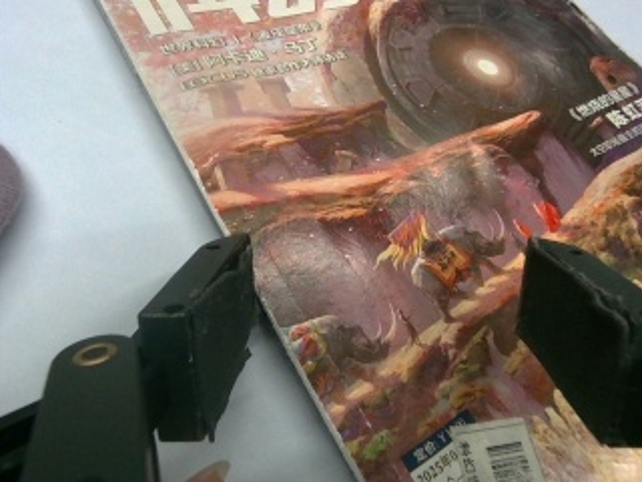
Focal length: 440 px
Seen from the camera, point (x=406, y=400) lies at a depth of 8.1 centimetres.
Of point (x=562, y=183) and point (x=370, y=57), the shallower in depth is point (x=562, y=183).
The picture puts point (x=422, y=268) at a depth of 9.4 centimetres.
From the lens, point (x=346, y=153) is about 11.0 centimetres away.
